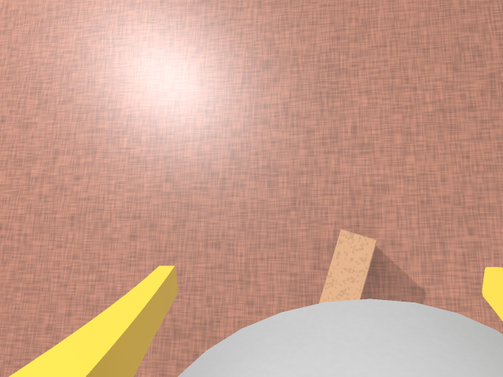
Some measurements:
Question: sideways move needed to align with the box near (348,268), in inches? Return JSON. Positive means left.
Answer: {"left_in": -1.2}

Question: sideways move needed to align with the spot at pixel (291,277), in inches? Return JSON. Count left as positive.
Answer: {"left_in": 0.9}

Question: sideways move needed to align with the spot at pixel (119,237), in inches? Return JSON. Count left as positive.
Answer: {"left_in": 8.7}

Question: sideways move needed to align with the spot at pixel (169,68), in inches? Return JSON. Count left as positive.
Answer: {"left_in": 6.9}

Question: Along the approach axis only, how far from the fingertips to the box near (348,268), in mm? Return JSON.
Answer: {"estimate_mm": 205}

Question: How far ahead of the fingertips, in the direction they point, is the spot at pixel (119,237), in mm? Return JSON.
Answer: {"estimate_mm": 312}

